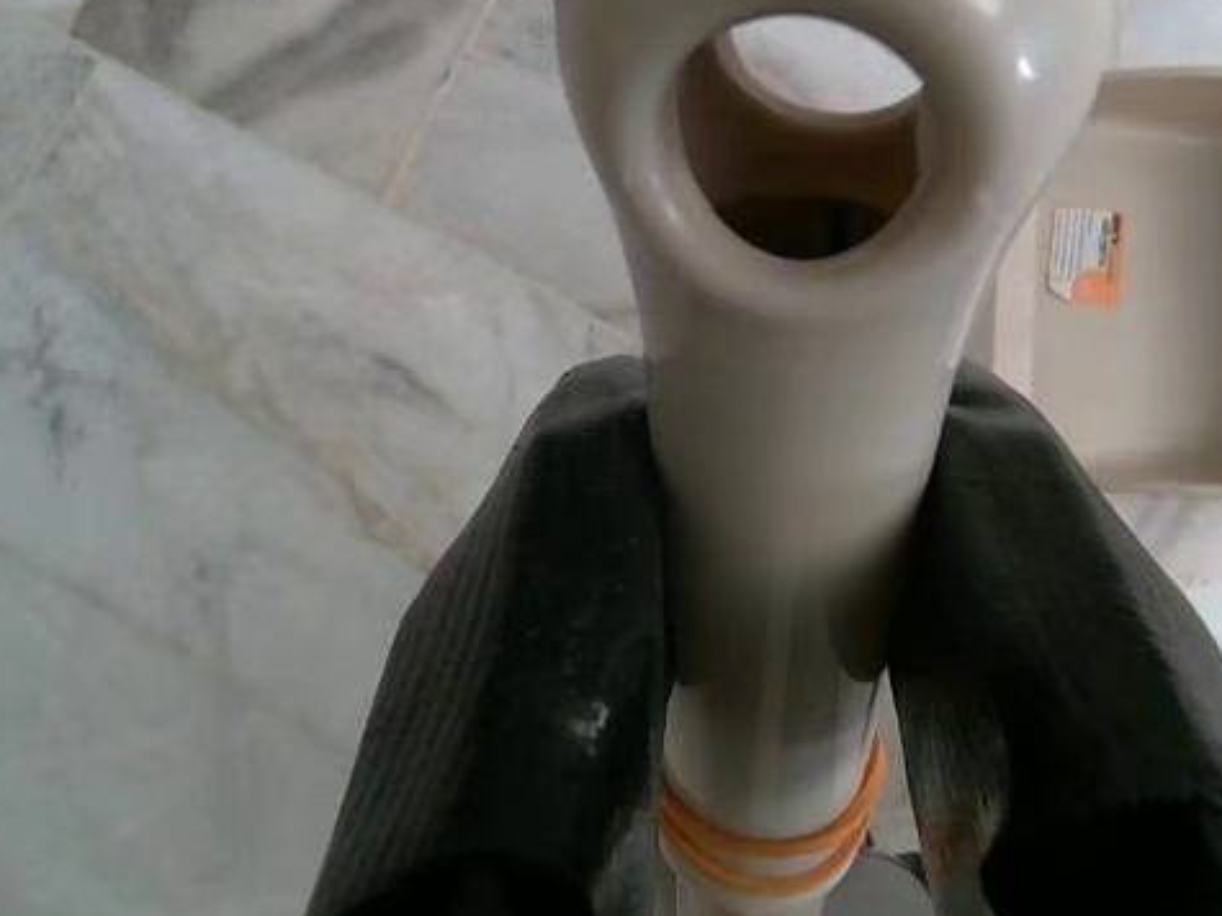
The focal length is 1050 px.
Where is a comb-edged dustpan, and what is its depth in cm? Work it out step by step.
Position in the image: (1189, 320)
Edge pixels: (1183, 489), (1194, 70)
Span in the image = sqrt((1194 - 1183)**2 + (489 - 70)**2) = 419 px
True span ~ 25.9 cm
Distance from the camera = focal length * true span / span in the image = 1050 * 25.9 / 419 = 64.9 cm
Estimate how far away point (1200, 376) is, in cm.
65.3
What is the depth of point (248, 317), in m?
0.691
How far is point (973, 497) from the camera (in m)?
0.069
